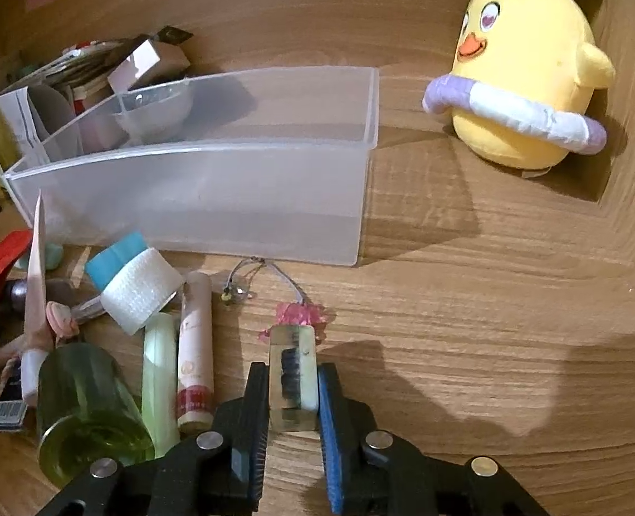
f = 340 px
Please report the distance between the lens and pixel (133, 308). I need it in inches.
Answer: approx. 5.4 inches
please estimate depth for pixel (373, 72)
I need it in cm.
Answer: approx. 23.8 centimetres
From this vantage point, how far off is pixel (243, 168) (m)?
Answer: approx. 0.151 metres
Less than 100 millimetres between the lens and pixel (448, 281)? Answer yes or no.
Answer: no
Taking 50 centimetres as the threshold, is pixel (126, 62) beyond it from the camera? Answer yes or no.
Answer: no
